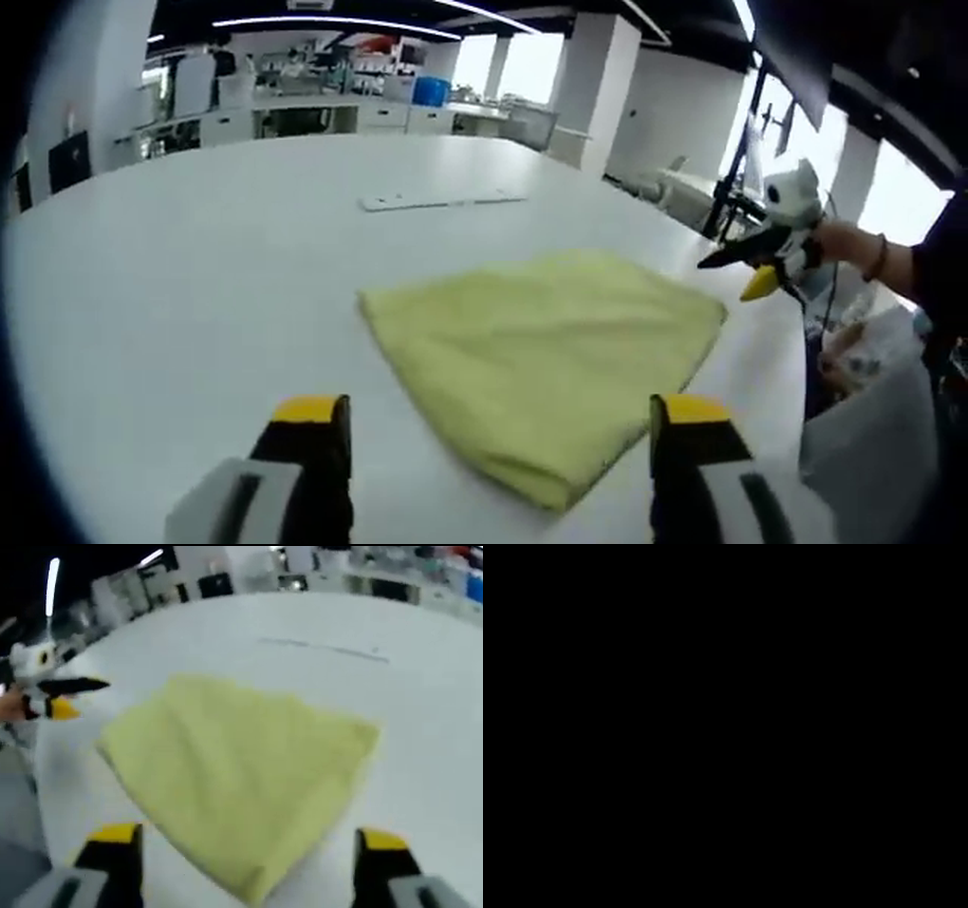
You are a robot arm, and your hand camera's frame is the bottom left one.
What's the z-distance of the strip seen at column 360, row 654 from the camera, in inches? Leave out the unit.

13.7

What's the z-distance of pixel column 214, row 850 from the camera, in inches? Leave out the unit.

6.4

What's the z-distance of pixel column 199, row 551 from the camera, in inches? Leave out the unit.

83.5

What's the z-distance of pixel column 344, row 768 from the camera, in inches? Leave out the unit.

7.3

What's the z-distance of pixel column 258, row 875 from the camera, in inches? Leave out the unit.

5.5

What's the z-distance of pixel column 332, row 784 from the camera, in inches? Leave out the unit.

7.0

